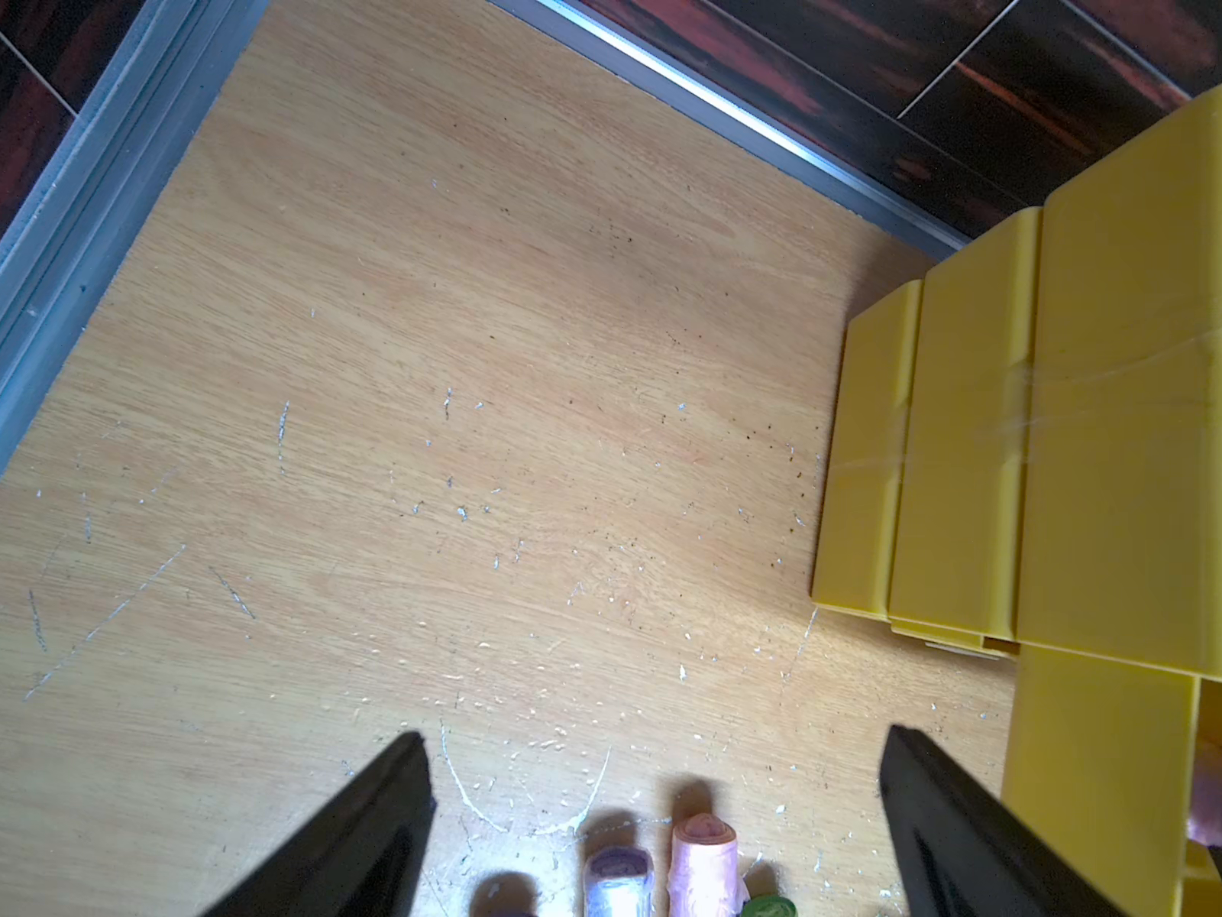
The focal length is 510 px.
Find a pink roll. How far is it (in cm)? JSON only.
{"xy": [705, 886], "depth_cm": 28.4}
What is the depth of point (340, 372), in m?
0.294
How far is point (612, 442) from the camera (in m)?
0.336
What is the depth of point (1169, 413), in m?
0.184
